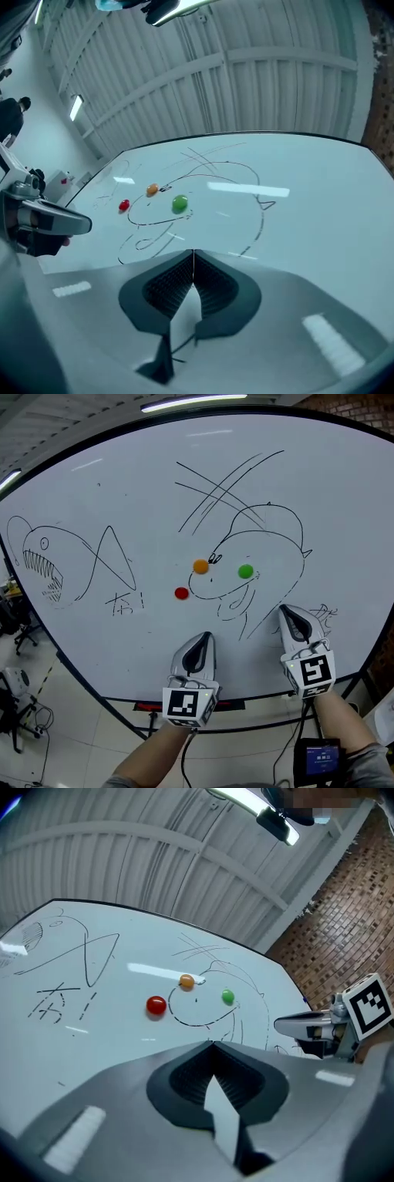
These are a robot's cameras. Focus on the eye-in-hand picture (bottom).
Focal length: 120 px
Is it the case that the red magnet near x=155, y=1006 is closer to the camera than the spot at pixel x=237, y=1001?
yes
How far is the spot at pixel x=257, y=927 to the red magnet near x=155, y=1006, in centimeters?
200.8 cm
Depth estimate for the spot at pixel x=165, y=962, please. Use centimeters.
24.0 cm
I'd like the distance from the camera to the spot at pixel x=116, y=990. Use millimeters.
161 mm
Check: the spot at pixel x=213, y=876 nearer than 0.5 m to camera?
no
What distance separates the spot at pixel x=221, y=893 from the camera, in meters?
1.234 m
